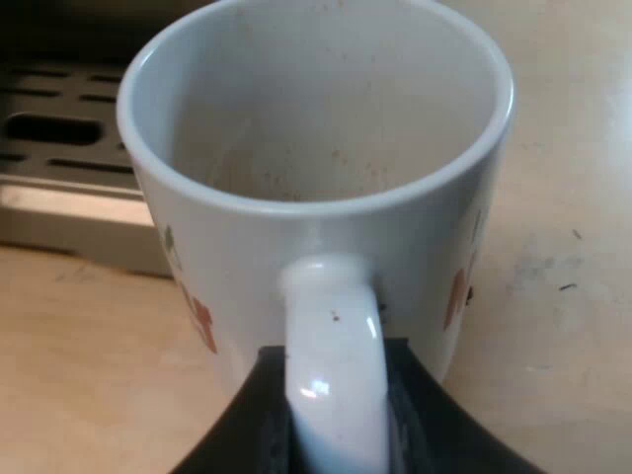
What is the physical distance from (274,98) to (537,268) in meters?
0.226

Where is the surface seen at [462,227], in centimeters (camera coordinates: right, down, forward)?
(2.9, -0.4, 12.9)

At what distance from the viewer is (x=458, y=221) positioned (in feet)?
0.409

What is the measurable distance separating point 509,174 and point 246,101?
0.253m

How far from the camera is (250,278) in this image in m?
0.117

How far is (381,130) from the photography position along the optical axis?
17.2 centimetres

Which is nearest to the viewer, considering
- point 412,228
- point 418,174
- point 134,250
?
point 412,228

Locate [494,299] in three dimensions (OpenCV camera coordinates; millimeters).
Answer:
(93, 28, 331)

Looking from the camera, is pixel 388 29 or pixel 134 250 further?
pixel 134 250

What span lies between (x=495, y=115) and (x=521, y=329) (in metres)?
0.221

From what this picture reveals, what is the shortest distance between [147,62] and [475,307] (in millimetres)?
239

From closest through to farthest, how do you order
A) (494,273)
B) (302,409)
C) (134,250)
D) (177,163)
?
(302,409) < (177,163) < (134,250) < (494,273)

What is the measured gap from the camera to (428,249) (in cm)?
12.1

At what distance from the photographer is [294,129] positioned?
0.574ft

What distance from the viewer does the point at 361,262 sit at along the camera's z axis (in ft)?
0.366

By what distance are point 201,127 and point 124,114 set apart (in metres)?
0.034

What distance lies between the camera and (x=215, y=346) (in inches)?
5.65

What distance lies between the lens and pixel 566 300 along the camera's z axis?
0.330 m

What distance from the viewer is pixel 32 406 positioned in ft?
0.995

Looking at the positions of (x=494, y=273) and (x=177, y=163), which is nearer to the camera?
(x=177, y=163)

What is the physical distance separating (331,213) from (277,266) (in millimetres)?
16

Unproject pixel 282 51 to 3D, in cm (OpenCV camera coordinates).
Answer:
(-1.1, -5.1, 15.8)

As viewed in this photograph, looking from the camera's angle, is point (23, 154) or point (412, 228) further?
point (23, 154)
